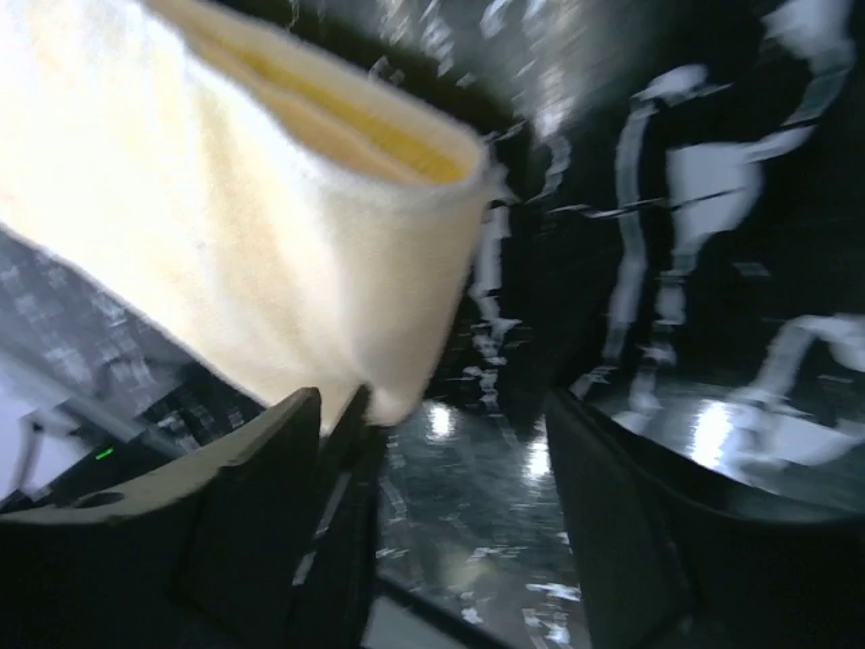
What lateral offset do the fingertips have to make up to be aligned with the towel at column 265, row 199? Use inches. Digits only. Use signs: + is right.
-1.7
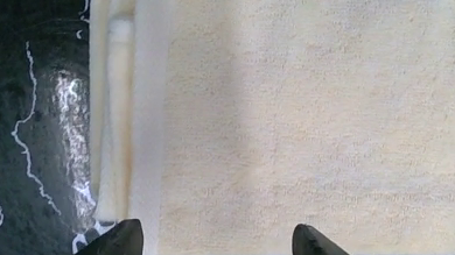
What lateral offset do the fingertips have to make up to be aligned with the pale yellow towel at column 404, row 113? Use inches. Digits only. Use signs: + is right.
+3.4
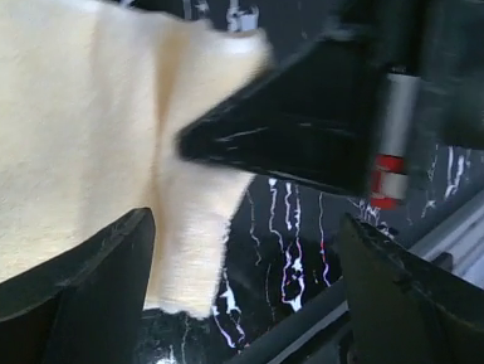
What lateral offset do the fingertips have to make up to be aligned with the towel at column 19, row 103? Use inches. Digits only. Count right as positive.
-3.7
